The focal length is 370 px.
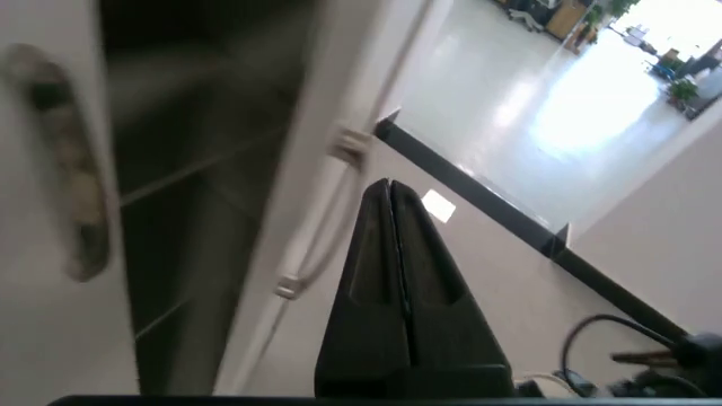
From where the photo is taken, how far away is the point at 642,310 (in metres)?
1.245
